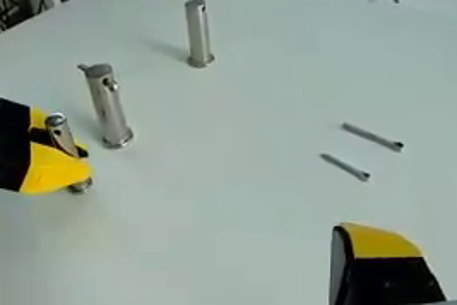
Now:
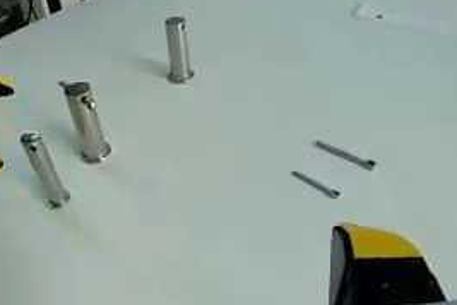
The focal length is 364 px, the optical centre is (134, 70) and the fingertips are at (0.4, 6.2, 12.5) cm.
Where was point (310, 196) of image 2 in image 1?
[338, 178]
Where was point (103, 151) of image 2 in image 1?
[125, 137]
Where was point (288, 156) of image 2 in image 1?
[312, 140]
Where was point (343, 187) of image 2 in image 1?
[371, 169]
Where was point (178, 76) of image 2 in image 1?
[199, 60]
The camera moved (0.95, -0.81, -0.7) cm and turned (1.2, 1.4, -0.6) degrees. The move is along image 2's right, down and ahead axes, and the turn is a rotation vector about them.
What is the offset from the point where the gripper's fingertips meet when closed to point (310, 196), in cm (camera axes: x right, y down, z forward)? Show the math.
Same point in image 1: (338, 178)
Lens distortion: too large to triangulate
Depth by eye ≈ 21.5 cm
Right of the camera ≈ 11.9 cm
Down from the camera ≈ 8.5 cm
From the fingertips = (right, down, depth) - fingertips = (11.9, 8.5, 21.5) - (0.4, 6.2, 12.5) = (11.5, 2.3, 9.0) cm
Between the fingers? no
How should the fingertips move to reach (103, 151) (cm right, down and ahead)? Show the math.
Same point in image 1: (125, 137)
Lens distortion: small
Without the rotation = (125, 137) rotated by (-1.2, -1.4, 0.6) degrees = (115, 145)
Disparity in x = 115 - 103 = 12 px
Pixels from centre = 115 - 134 = -19 px
Depth = (focal length · move right - pixels from centre · move ahead) / disparity = (364 · 0.95 - (-19) · (-0.7)) / 12 = (345.8 - 13.3) / 12 = 332.5 / 12 = 27.7 cm
Right of the camera = (x - centre x) · depth / focal length = (103 - 134) · 27.7 / 364 = -2.4 cm
Down from the camera = (y - centre y) · depth / focal length = (151 - 70) · 27.7 / 364 = 6.2 cm
From the fingertips = (right, down, depth) - fingertips = (-2.4, 6.2, 27.7) - (0.4, 6.2, 12.5) = (-2.8, 0.0, 15.2) cm
Between the fingers? no
